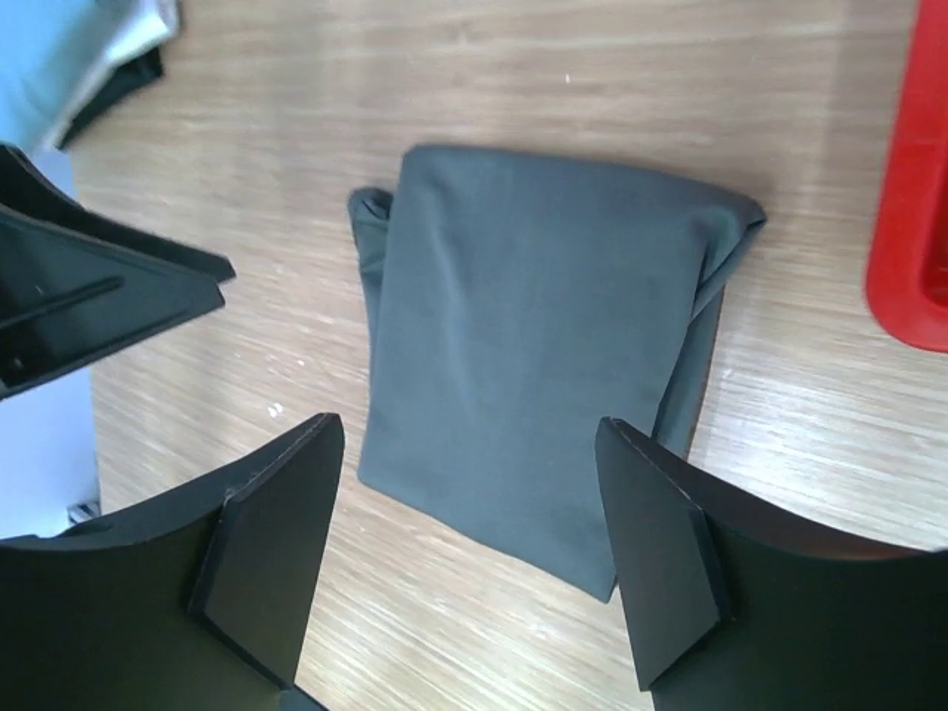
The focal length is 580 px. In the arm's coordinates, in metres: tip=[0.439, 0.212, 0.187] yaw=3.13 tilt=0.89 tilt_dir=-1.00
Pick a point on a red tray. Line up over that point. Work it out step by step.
Red tray: pixel (907, 277)
Where the gripper would land: (636, 356)
Error right in the image: about 0.093 m
Error up in the image: about 0.038 m
Image right, in the arm's axes = (cos(yaw), sin(yaw)) = (cos(3.13), sin(3.13)) = (-1.000, 0.012)
Image up, in the arm's axes = (-sin(yaw), cos(yaw)) = (-0.012, -1.000)
Move = error right * image right + error up * image up = 0.093 * (-1.000, 0.012) + 0.038 * (-0.012, -1.000) = (-0.093, -0.037) m
Goal = tip + move = (0.439, 0.212) + (-0.093, -0.037) = (0.346, 0.175) m
Length of the move = sqrt((-0.093)^2 + (-0.037)^2) = 0.100 m
Already lined up (within 0.02 m)? 0.100 >= 0.02, so no
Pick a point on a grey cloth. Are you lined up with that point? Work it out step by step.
Grey cloth: pixel (544, 289)
Where the gripper would land: (636, 356)
Error right in the image: about -0.048 m
Error up in the image: about 0.027 m
Image right, in the arm's axes = (cos(yaw), sin(yaw)) = (cos(3.13), sin(3.13)) = (-1.000, 0.012)
Image up, in the arm's axes = (-sin(yaw), cos(yaw)) = (-0.012, -1.000)
Move = error right * image right + error up * image up = -0.048 * (-1.000, 0.012) + 0.027 * (-0.012, -1.000) = (0.048, -0.028) m
Goal = tip + move = (0.439, 0.212) + (0.048, -0.028) = (0.487, 0.184) m
Length of the move = sqrt(0.048^2 + (-0.028)^2) = 0.056 m
Lined up (within 0.02 m)? 0.056 >= 0.02, so no
